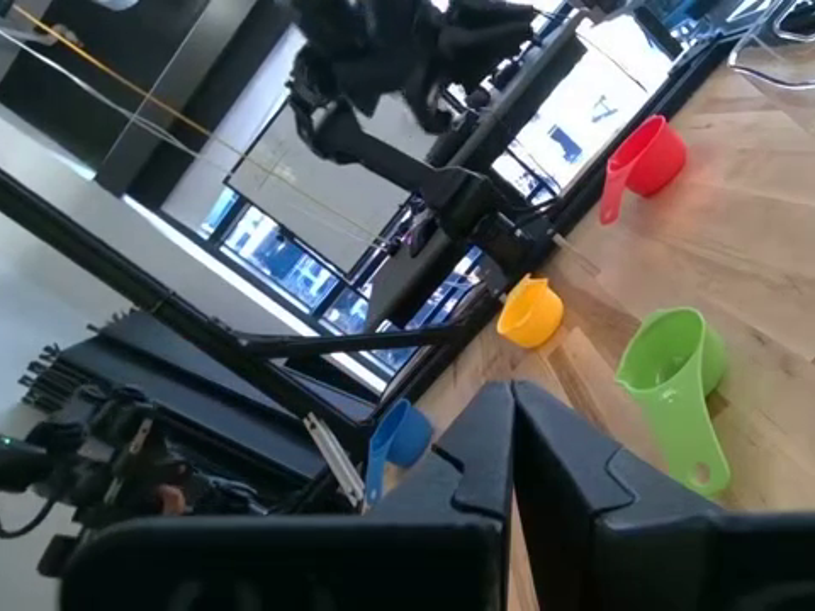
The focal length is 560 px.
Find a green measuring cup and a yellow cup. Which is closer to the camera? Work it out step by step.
Green measuring cup: pixel (680, 336), depth ≈ 36.5 cm
Yellow cup: pixel (532, 313), depth ≈ 57.9 cm
Depths: 36.5 < 57.9
Closer to the camera: green measuring cup
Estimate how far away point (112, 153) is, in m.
3.298
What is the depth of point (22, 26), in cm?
310.1
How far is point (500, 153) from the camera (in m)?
1.167
